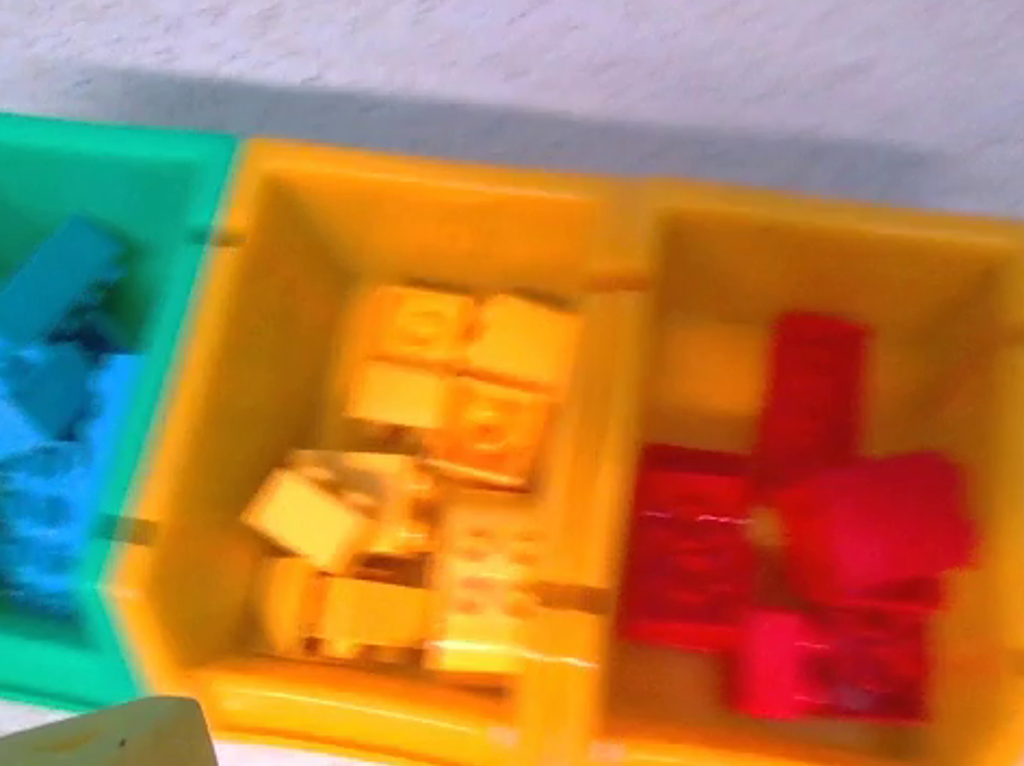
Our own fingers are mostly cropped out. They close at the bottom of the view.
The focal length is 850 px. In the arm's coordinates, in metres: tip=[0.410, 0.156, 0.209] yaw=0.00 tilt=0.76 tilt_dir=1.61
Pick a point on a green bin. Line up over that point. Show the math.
Green bin: at (7, 178)
Going straight down, the gripper lands at: (647, 705)
Error right in the image ~ -0.215 m
Error up in the image ~ 0.172 m
Image right, in the arm's axes = (cos(yaw), sin(yaw)) = (cos(0.00), sin(0.00)) = (1.000, 0.000)
Image up, in the arm's axes = (-sin(yaw), cos(yaw)) = (0.000, 1.000)
Move = error right * image right + error up * image up = -0.215 * (1.000, 0.000) + 0.172 * (0.000, 1.000) = (-0.215, 0.172) m
Target = tip + move = (0.410, 0.156) + (-0.215, 0.172) = (0.195, 0.328) m
Distance to move = sqrt((-0.215)**2 + 0.172**2) = 0.275 m
Lined up to begin with (within 0.02 m)? 0.275 >= 0.02, so no
